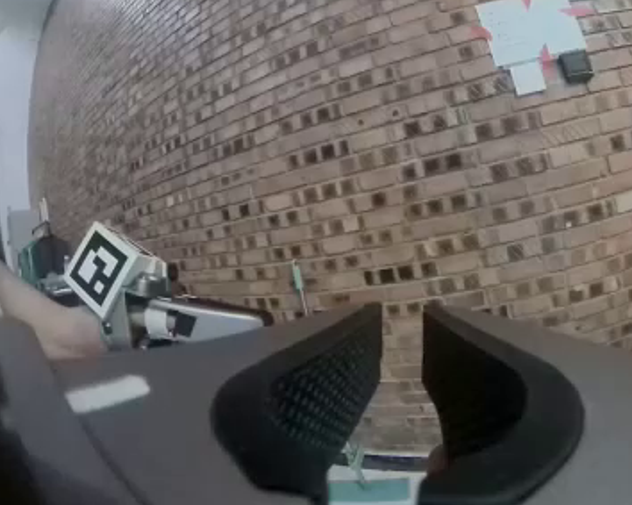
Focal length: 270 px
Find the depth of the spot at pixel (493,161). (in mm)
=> Roughly 586 mm.
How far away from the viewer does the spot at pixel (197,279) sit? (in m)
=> Looks like 1.309 m.
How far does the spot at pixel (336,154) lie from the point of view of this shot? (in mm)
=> Somewhere near 808 mm.
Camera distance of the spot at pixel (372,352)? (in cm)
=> Roughly 11.4 cm.
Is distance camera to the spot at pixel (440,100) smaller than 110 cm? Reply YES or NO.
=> YES.
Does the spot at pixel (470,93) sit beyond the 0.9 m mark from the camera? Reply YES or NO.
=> NO.
